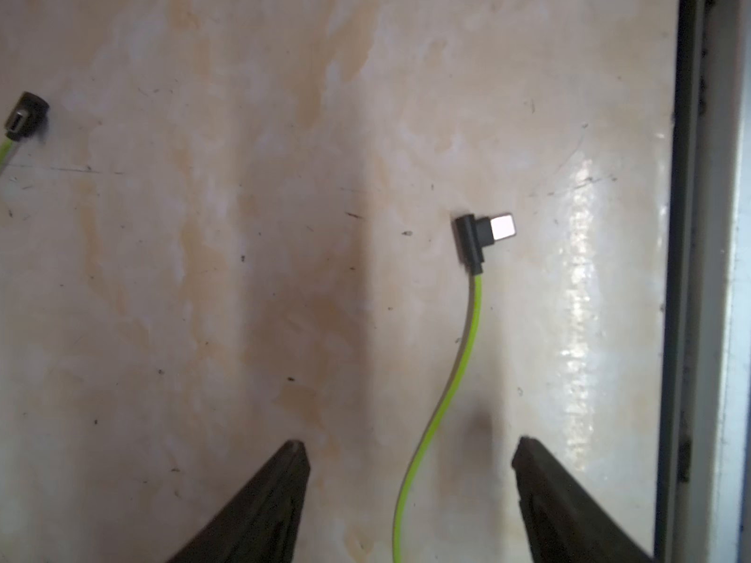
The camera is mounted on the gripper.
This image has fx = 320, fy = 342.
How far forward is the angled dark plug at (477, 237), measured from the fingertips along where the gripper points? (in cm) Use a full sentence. Projected onto the approach axis, the distance from the fingertips to the angled dark plug at (477, 237) comes to 4.4 cm.
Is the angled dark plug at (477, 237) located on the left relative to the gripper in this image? Nope.
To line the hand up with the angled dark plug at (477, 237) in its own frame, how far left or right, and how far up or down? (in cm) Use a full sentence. The alignment correction needed for the angled dark plug at (477, 237) in the gripper frame is 2.4 cm to the right and 4.9 cm up.
